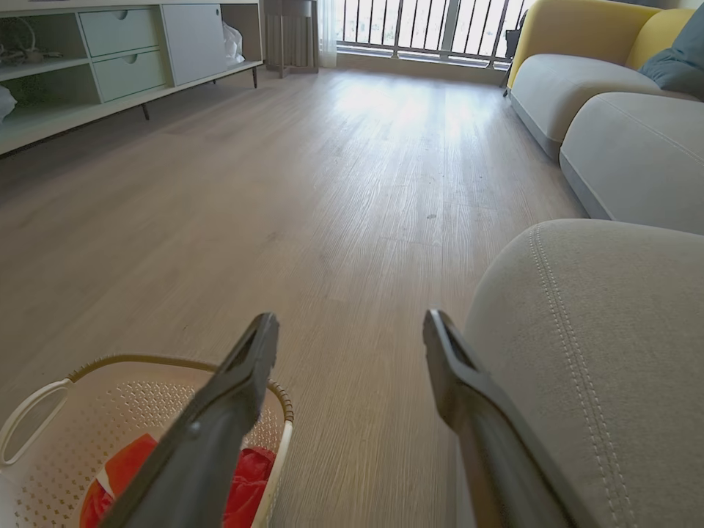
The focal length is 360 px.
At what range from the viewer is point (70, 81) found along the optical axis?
1.28m

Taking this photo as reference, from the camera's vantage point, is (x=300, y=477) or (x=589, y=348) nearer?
(x=589, y=348)

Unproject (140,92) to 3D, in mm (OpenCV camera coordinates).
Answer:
(-873, -710, 1473)

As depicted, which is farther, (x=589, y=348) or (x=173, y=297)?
(x=173, y=297)

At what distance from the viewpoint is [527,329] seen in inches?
13.69

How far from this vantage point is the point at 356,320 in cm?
77.1

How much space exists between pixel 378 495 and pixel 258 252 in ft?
2.06

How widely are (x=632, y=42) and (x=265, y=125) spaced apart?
6.905ft

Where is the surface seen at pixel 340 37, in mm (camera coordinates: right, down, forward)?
(-103, -2056, 3289)

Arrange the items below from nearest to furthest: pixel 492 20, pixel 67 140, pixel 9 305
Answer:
pixel 9 305
pixel 67 140
pixel 492 20

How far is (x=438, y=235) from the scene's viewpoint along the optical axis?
1066mm

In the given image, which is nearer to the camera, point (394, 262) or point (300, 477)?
point (300, 477)

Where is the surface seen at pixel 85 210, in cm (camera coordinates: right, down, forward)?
(-80.1, -15.9, 107.1)

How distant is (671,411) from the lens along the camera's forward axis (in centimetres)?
22.2

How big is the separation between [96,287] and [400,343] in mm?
686

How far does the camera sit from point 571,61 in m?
1.77

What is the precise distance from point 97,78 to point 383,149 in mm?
1122

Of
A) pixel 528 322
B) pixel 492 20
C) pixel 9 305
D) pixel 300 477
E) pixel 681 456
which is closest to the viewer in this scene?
pixel 681 456

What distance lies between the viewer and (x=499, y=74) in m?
3.03

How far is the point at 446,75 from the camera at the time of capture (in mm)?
3147

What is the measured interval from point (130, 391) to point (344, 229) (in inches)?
27.72

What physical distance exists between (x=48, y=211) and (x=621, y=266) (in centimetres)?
137.5

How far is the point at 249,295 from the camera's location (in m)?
0.81
